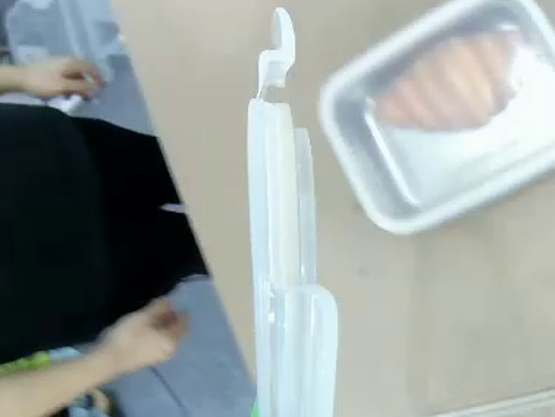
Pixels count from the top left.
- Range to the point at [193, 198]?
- Estimated at 57.1 centimetres.
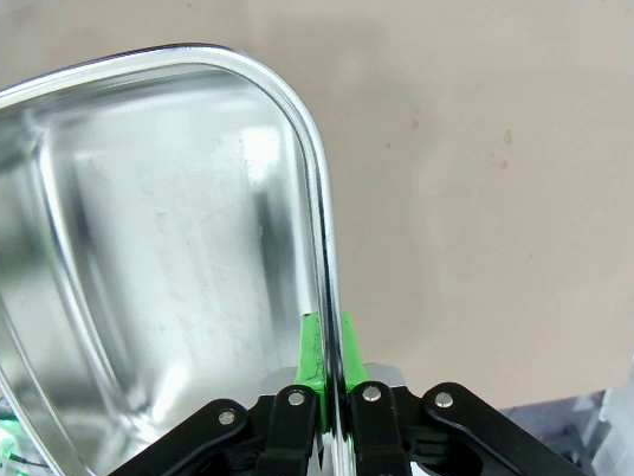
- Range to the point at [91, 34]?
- Estimated at 28.3 centimetres.
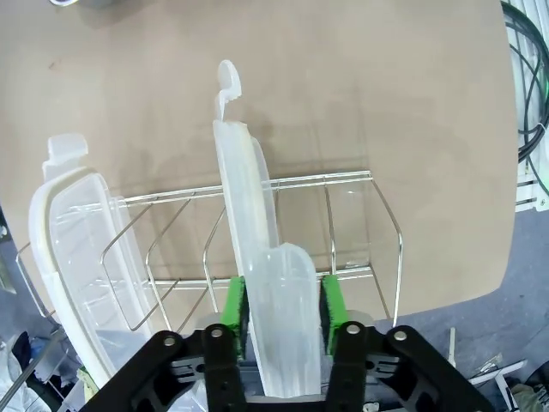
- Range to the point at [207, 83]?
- Estimated at 23.1 centimetres.
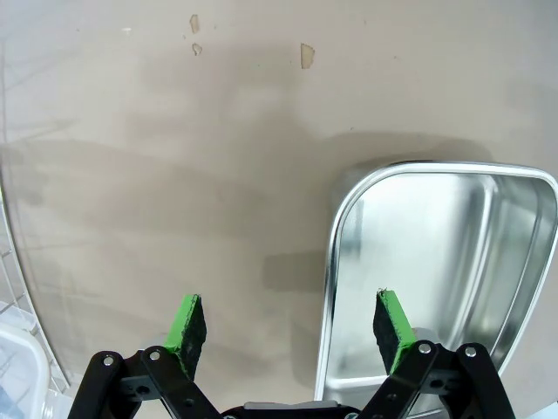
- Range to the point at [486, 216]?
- Estimated at 17.0 centimetres.
